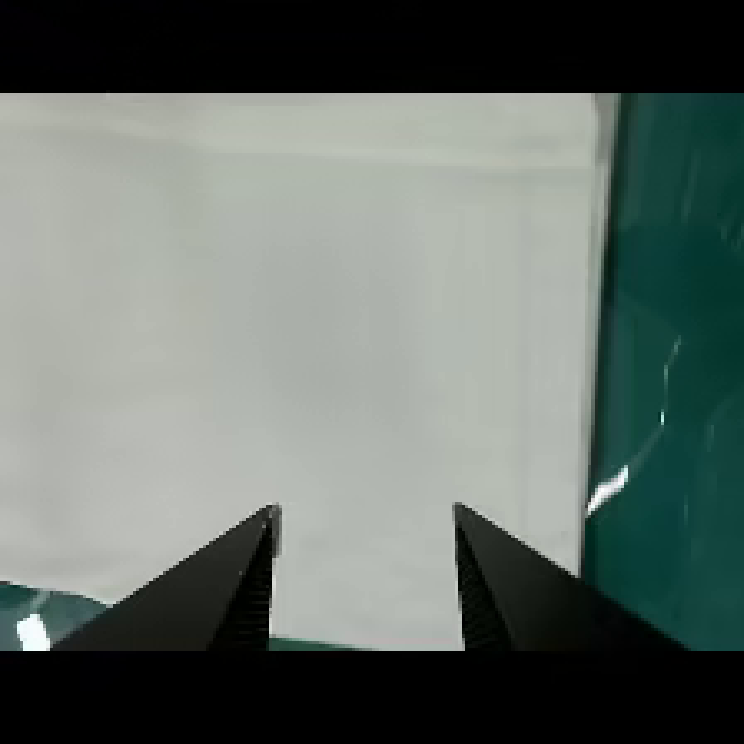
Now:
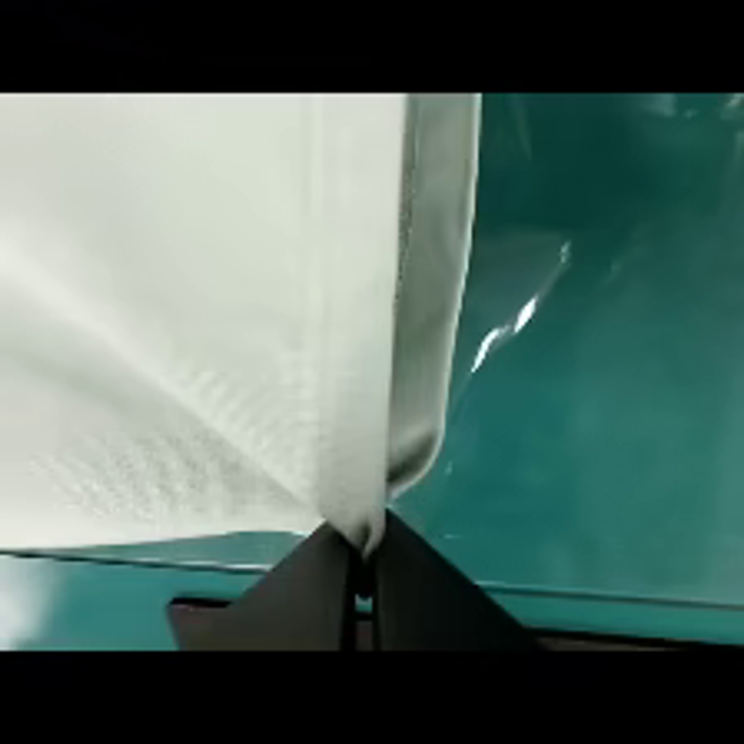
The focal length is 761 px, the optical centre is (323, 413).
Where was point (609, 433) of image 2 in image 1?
out of view
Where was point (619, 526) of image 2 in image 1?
out of view
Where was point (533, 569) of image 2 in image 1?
out of view
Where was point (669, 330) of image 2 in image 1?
out of view
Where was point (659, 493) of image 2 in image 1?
out of view
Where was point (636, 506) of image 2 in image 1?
out of view
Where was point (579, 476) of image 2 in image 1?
out of view
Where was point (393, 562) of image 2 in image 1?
on the gripper
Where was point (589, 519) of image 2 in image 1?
out of view
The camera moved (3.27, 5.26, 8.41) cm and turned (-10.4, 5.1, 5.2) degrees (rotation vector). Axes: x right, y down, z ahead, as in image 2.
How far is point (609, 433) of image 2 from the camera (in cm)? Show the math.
Same point in image 1: out of view, so can't triangulate
Depth ≈ 25.9 cm
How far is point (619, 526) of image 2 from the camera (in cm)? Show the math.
Same point in image 1: out of view, so can't triangulate
Depth ≈ 28.1 cm
